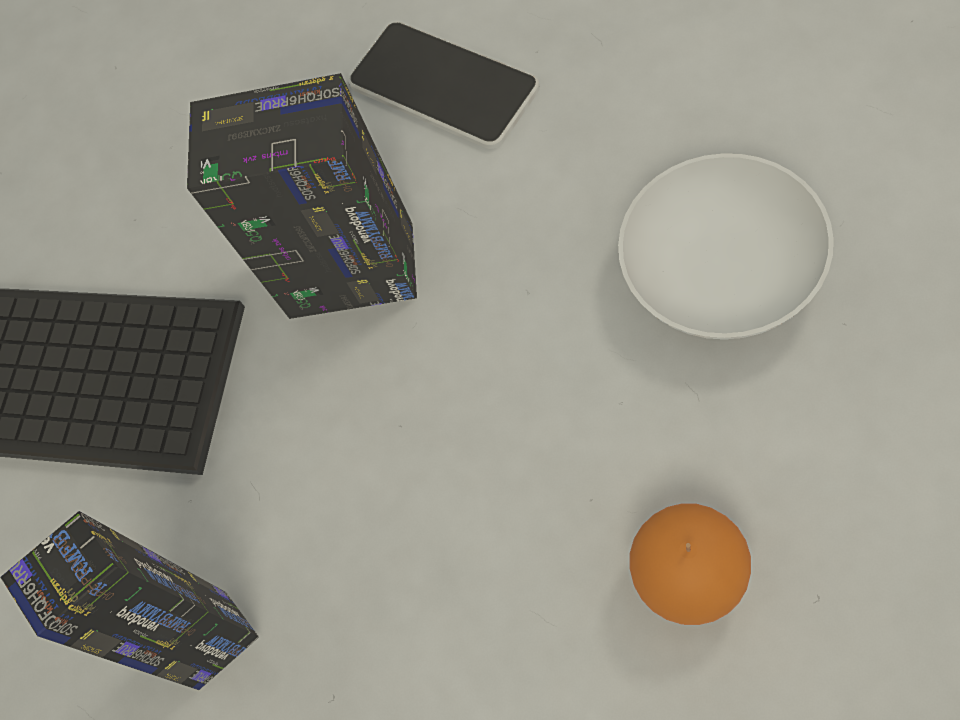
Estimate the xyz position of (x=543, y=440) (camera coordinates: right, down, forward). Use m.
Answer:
(0.042, 0.053, 0.741)

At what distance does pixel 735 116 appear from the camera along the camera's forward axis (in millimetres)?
814

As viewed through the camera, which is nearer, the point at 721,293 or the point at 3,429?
the point at 721,293

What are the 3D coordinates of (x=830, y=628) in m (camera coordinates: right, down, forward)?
(0.206, 0.158, 0.660)

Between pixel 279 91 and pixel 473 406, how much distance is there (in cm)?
24.1

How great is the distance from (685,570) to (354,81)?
0.474 m

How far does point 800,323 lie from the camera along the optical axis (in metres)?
0.740

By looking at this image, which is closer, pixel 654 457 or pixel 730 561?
pixel 730 561

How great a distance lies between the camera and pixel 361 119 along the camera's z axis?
70.8 centimetres

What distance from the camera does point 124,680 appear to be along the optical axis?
730 millimetres

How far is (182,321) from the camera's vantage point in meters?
0.813

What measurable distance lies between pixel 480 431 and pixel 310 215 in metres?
0.182

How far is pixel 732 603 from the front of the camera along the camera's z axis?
0.637 metres

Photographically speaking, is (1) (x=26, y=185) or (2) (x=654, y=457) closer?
(2) (x=654, y=457)

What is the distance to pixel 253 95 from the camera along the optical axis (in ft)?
2.217

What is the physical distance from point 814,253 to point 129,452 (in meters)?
0.483

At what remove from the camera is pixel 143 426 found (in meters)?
0.787
